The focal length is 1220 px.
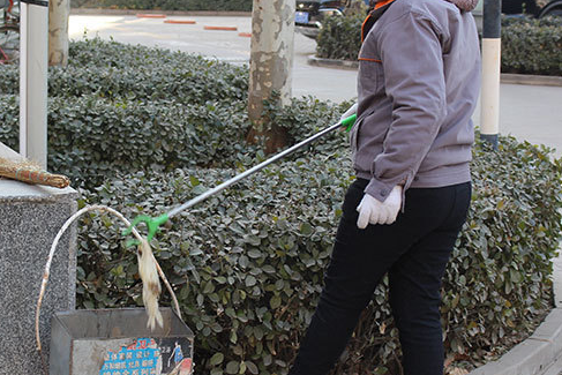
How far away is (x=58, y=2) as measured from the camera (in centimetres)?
1044

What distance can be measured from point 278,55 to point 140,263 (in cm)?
428

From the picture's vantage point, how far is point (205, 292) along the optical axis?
4.11m

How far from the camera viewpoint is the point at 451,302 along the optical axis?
4.75 m

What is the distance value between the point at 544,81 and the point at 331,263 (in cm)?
1491

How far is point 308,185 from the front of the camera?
5.08 meters

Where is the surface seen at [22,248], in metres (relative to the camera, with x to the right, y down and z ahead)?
(-0.79, 0.19, 3.72)

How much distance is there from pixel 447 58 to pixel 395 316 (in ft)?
2.87

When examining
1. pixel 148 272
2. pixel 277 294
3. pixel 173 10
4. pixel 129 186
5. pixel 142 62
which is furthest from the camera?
pixel 173 10

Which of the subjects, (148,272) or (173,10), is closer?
(148,272)

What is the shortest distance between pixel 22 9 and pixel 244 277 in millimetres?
1269

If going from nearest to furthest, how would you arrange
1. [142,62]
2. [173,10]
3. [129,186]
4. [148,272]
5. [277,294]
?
[148,272]
[277,294]
[129,186]
[142,62]
[173,10]

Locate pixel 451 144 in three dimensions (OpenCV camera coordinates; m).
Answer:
(0.53, -0.13, 3.81)

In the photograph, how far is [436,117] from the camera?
3.64m

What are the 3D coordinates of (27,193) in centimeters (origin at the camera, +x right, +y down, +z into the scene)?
(-78, 2, 374)

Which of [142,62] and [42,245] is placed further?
[142,62]

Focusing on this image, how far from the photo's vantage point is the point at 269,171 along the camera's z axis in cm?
544

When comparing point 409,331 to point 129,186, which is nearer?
point 409,331

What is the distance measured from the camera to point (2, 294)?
3.72 metres

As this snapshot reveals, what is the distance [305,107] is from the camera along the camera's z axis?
7.79m

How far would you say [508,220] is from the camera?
17.2ft

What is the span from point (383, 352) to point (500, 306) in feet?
2.75

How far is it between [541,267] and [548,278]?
1.17 ft
